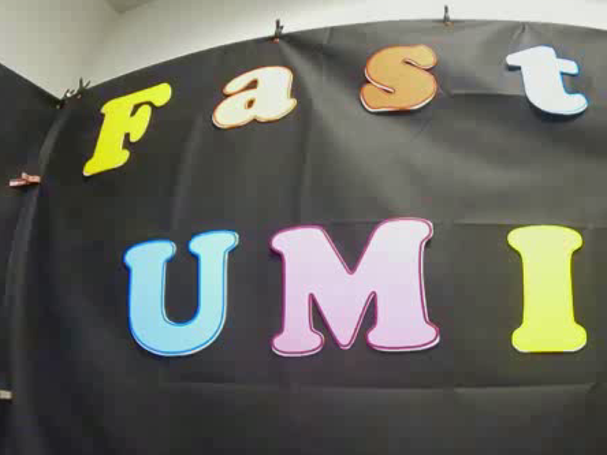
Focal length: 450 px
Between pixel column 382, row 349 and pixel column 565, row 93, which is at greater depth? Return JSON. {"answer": "pixel column 565, row 93"}
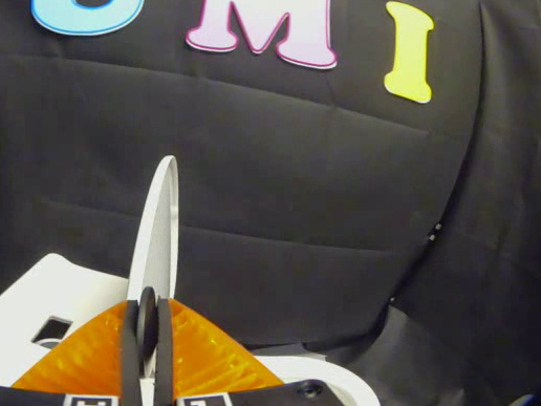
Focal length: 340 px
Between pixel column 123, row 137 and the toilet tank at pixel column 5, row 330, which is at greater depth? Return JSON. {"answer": "pixel column 123, row 137"}
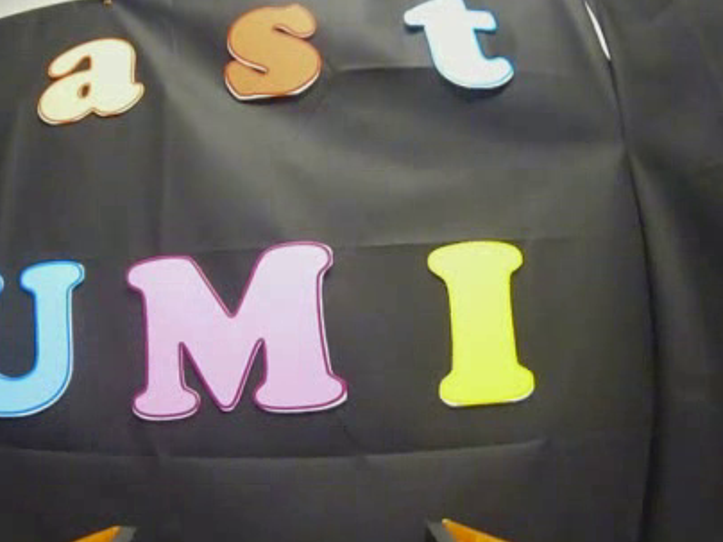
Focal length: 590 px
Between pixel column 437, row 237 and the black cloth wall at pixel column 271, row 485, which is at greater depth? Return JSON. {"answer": "pixel column 437, row 237"}
